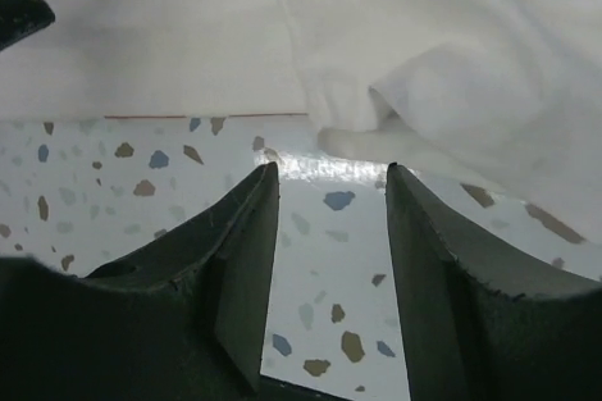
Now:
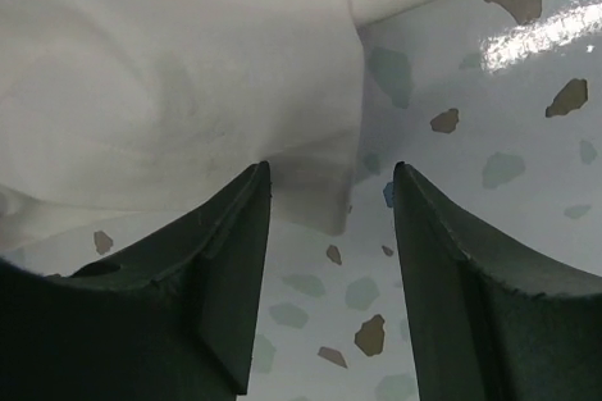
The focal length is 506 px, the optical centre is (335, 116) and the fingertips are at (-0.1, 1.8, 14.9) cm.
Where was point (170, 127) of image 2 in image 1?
[536, 127]
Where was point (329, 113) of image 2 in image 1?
out of view
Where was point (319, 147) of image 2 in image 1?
out of view
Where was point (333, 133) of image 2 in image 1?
out of view
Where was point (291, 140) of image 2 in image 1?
[601, 168]
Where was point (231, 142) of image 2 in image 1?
[562, 153]
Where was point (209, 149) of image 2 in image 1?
[547, 151]
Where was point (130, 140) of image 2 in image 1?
[505, 123]
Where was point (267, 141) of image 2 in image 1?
[585, 162]
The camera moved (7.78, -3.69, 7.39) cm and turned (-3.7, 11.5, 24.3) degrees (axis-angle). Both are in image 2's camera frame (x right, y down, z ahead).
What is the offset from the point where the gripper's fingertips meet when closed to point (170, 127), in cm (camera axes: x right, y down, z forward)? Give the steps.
In image 1: (536, 127)
Lens distortion: small
With the camera's turn undone = (536, 127) rotated by (3.7, -11.5, -24.3) degrees = (410, 36)
Shift in x = 410 - 170 = 240 px
Pixels from centre = 410 - 335 = 75 px
Depth = (focal length * move right - pixels from centre * move ahead) / shift = (506 * 7.78 - 75 * 7.39) / 240 = (3936.68 - 554.25) / 240 = 3382.43 / 240 = 14.1 cm
Right of the camera = (x - centre x) * depth / focal length = (170 - 335) * 14.1 / 506 = -4.6 cm
Down from the camera = (y - centre y) * depth / focal length = (127 - 116) * 14.1 / 506 = 0.3 cm
From the fingertips = (right, down, depth) - fingertips = (-4.6, 0.3, 14.1) - (-0.1, 1.8, 14.9) = (-4.5, -1.5, -0.8) cm
Between the fingers? maybe
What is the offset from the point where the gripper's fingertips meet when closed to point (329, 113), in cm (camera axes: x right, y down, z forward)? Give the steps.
In image 1: out of view, so can't triangulate
Depth ~ 14.6 cm
Right of the camera = (x - centre x) * depth / focal length = (329 - 335) * 14.6 / 506 = -0.2 cm
Down from the camera = (y - centre y) * depth / focal length = (113 - 116) * 14.6 / 506 = -0.1 cm
From the fingertips = (right, down, depth) - fingertips = (-0.2, -0.1, 14.6) - (-0.1, 1.8, 14.9) = (-0.1, -1.9, -0.3) cm
Between the fingers? maybe
